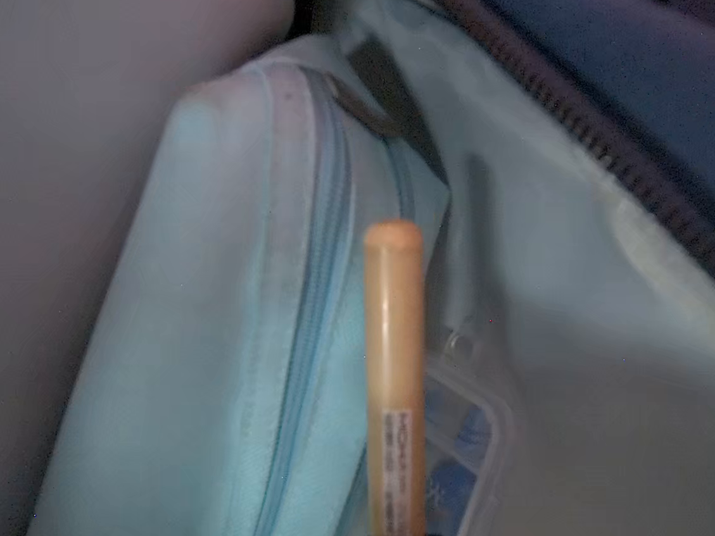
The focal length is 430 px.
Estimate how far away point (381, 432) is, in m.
0.080
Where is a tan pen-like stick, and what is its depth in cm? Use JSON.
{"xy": [394, 334], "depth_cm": 7.8}
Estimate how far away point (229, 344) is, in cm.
10.4
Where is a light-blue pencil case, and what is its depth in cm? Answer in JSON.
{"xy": [211, 398], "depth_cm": 10.5}
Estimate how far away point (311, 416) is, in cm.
10.7
